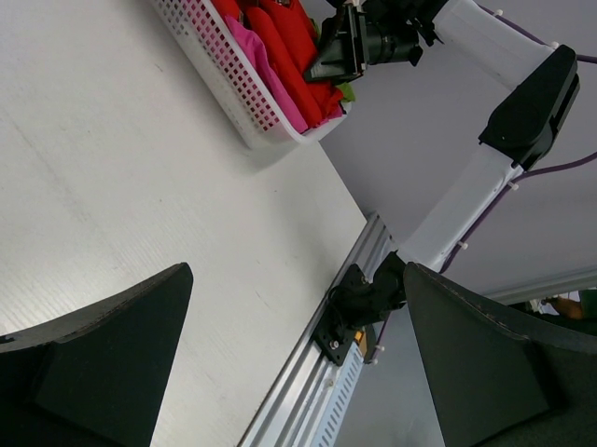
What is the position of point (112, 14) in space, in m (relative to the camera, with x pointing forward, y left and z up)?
(0.463, 0.242, 0.275)

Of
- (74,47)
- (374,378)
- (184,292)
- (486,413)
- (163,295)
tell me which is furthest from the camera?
(374,378)

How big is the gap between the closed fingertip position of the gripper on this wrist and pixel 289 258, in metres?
0.420

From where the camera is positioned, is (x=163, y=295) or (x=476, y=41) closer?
(x=163, y=295)

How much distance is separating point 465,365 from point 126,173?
39.8 centimetres

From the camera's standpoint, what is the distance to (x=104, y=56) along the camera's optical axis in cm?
43.3

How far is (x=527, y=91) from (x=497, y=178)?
0.104m

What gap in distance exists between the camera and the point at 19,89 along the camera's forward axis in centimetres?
34.4

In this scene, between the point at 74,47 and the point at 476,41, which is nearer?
the point at 74,47

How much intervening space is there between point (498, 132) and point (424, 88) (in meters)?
0.294

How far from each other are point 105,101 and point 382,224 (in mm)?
624

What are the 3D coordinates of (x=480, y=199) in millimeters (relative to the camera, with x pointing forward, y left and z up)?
(460, -227, 37)

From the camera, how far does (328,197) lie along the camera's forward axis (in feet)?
2.377

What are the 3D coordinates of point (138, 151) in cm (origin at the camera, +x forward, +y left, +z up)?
(42.4, 18.9, 9.1)

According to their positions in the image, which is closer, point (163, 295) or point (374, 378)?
point (163, 295)

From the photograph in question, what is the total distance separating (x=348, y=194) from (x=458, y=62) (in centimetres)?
32.1

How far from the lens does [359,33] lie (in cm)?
52.7

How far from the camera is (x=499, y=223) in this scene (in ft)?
2.533

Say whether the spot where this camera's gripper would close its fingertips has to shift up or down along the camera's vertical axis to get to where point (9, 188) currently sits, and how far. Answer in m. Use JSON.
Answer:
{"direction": "up", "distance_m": 0.052}

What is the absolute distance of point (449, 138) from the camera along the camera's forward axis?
0.719 metres

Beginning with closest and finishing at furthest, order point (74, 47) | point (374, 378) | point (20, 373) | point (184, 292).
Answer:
point (20, 373) < point (184, 292) < point (74, 47) < point (374, 378)

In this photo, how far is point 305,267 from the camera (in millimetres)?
591

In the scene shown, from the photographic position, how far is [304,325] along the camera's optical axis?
1.774ft

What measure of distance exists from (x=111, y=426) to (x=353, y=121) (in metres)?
0.758

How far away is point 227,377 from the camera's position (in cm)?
41.0

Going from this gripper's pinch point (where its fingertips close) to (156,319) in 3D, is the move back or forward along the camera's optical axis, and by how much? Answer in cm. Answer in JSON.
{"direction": "back", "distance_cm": 3.4}

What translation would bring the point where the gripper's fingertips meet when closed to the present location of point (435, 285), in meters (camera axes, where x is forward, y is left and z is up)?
(-0.030, -0.046, -0.001)
